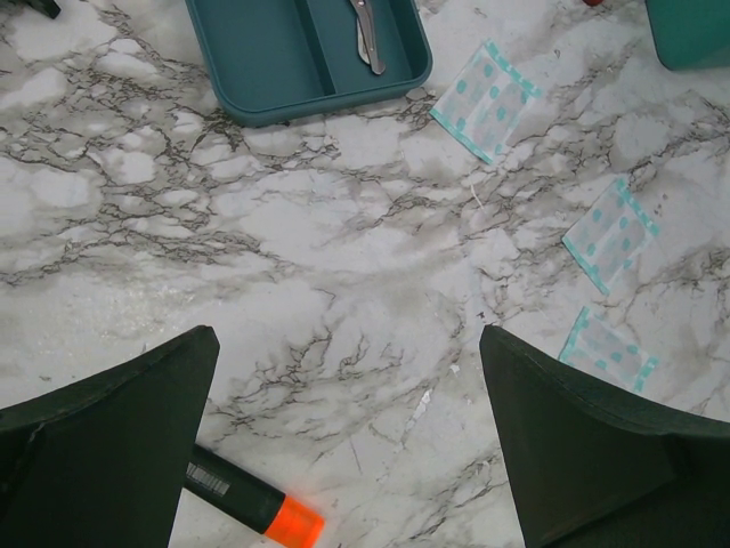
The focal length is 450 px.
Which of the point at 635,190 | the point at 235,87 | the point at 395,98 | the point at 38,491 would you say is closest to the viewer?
the point at 38,491

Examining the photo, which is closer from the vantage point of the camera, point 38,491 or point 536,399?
point 38,491

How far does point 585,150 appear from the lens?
39.2 cm

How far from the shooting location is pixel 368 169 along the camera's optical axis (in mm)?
334

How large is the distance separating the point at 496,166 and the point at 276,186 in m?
0.179

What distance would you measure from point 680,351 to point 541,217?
0.613ft

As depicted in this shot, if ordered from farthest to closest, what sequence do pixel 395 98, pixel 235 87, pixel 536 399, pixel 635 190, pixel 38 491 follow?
pixel 635 190 → pixel 395 98 → pixel 235 87 → pixel 536 399 → pixel 38 491

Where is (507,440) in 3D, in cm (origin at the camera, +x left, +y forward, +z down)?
(-3.8, 12.3, 4.4)

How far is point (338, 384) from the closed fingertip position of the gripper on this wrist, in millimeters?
175

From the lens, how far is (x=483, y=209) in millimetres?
358

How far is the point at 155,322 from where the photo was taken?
285 millimetres

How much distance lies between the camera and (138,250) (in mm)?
285

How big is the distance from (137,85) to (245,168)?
0.285 feet

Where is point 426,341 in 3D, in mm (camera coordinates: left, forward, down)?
(-43, 336, 47)

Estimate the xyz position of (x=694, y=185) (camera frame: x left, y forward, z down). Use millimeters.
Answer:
(-314, 427, -91)

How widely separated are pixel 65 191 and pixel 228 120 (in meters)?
0.112

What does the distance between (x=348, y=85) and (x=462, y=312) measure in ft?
0.629

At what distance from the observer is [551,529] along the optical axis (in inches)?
3.73

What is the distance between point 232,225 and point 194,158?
51 mm

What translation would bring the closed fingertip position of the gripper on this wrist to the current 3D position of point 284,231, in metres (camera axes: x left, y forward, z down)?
(0.052, 0.163, -0.052)

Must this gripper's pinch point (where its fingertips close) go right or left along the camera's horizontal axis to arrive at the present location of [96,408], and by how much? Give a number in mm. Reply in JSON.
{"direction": "left", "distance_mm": 45}

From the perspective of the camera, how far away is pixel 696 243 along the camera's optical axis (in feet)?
1.384

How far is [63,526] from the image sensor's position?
7.5 cm

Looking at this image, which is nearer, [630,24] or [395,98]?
[395,98]

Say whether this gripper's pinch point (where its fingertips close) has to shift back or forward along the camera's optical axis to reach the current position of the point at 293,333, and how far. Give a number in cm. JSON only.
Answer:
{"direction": "forward", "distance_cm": 15.9}

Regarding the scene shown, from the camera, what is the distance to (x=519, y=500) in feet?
0.373
